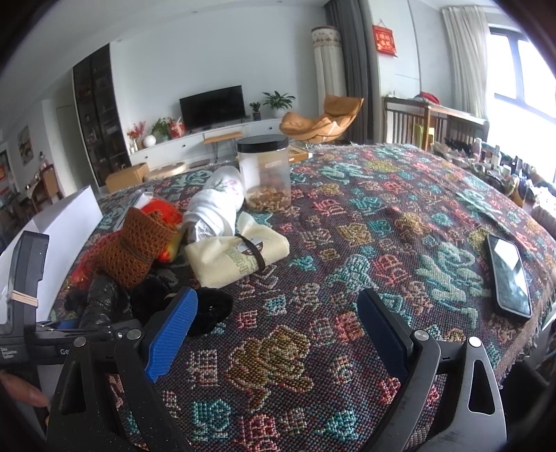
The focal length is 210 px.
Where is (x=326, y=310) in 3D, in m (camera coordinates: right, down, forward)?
(0.049, 0.077, 0.192)

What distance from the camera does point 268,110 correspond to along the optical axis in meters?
2.610

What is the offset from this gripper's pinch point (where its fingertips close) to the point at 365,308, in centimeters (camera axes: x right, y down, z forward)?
(4.5, 0.4, -3.1)

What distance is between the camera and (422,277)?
7.75 inches

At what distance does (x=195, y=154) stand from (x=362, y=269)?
2859mm

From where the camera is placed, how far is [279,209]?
35.6 centimetres

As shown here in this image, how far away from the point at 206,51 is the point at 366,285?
10.616 feet

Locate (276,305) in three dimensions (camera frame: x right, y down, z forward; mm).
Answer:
(2, 75, 204)

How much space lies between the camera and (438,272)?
0.647 ft

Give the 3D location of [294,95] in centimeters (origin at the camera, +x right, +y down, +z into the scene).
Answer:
(27.0, -186.6, 255.5)

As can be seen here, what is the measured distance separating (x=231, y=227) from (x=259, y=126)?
8.780 feet

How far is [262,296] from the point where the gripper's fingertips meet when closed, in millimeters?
93

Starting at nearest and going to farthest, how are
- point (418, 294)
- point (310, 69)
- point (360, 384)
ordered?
point (360, 384), point (418, 294), point (310, 69)

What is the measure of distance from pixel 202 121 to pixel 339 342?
9.897 ft

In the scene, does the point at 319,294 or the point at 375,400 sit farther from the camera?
the point at 319,294

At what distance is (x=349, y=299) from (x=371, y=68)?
2.720m

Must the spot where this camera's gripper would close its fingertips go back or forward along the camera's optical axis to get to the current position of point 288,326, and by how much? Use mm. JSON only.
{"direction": "forward", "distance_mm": 53}

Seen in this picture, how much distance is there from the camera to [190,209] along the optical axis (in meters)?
0.283

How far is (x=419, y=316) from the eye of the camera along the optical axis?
0.160m

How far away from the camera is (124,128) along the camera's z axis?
2.220m

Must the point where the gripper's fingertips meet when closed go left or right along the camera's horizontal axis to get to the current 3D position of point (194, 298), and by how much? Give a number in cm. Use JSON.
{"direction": "left", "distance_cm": 4.6}

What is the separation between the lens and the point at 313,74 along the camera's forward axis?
2.428 m

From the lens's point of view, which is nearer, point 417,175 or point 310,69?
point 417,175

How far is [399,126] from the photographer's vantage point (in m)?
1.922

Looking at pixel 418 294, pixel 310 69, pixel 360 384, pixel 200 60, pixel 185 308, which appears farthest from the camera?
pixel 310 69

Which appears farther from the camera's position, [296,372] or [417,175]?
[417,175]

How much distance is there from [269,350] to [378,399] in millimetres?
102
